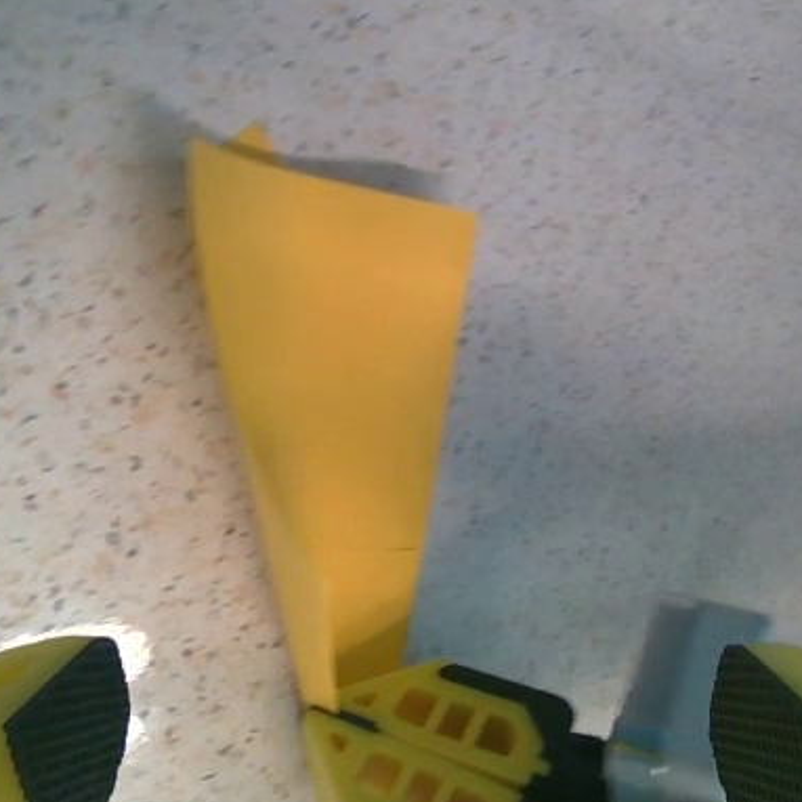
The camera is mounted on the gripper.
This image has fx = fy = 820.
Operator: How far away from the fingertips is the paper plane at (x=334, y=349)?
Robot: About 5 inches from the paper plane at (x=334, y=349).
